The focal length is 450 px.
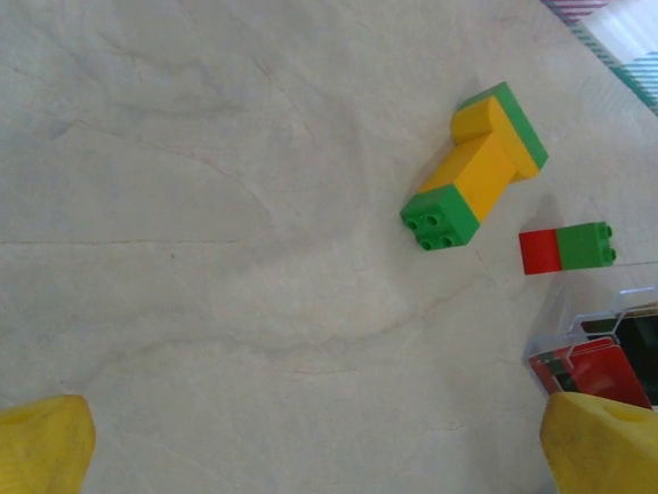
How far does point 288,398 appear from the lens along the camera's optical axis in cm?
22.2

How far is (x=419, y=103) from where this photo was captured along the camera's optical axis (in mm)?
302

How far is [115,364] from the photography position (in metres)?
0.180

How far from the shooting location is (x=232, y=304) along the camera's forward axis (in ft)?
0.693

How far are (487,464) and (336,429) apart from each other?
0.411 ft

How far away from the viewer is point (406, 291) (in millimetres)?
274

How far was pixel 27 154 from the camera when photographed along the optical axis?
17.2 cm

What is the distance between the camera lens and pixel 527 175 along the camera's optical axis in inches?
12.01

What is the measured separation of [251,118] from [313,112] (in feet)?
0.129

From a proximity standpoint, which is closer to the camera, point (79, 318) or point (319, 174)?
point (79, 318)

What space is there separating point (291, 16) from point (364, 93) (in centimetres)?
6.1

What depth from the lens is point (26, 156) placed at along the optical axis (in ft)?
0.562

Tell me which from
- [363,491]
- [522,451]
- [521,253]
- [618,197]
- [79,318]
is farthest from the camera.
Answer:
[618,197]

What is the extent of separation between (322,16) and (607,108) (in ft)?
1.116

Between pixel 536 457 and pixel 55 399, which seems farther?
pixel 536 457

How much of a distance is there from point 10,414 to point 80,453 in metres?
0.016

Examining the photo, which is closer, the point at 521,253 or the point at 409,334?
the point at 409,334

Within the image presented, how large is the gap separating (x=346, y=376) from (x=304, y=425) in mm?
35

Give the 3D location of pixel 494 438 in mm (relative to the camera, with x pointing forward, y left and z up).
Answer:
(301, -110, -128)

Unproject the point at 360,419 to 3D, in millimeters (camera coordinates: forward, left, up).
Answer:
(244, -17, -94)

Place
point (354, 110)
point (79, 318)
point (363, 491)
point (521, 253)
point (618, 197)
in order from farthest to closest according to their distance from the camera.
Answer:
1. point (618, 197)
2. point (521, 253)
3. point (354, 110)
4. point (363, 491)
5. point (79, 318)

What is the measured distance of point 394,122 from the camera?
28.6cm

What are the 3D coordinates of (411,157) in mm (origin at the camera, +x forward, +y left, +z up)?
(291, -53, 58)
